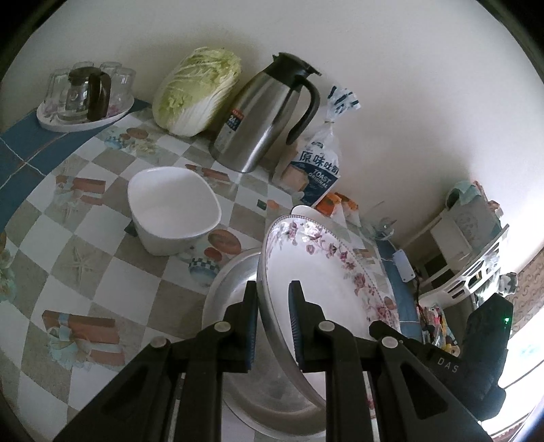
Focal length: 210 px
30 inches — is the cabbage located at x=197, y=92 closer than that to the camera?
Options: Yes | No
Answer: Yes
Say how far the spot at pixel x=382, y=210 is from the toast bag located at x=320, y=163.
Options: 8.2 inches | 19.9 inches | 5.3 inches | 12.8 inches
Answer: 12.8 inches
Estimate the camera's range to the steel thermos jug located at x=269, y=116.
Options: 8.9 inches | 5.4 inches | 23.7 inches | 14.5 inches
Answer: 14.5 inches
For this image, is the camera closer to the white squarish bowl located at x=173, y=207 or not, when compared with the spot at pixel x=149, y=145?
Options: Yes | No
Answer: Yes
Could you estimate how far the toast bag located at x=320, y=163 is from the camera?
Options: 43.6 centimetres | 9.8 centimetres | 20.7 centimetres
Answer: 43.6 centimetres
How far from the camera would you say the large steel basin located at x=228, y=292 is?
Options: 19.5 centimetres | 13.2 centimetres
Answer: 19.5 centimetres
